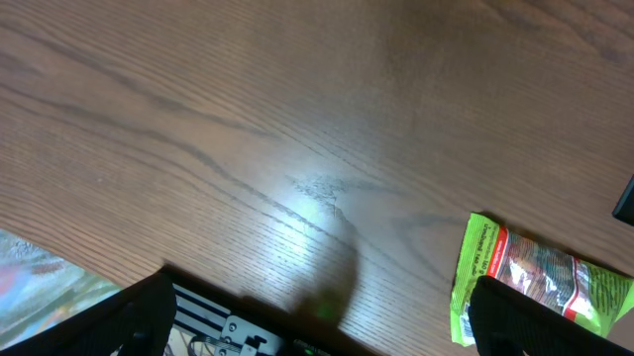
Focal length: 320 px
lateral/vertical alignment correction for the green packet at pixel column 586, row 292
right 244 millimetres / down 148 millimetres
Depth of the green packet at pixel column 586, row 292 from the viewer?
290 millimetres
